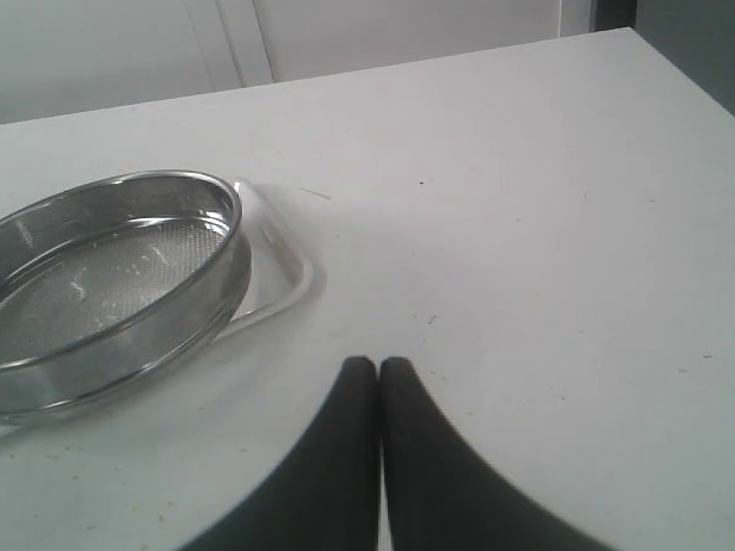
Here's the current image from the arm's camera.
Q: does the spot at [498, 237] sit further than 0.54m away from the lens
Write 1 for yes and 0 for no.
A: 0
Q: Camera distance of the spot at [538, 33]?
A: around 103.9cm
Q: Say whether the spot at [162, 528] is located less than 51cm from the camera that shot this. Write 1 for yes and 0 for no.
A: 1
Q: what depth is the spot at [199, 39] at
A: around 105.7cm
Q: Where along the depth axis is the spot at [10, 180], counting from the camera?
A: around 60.2cm
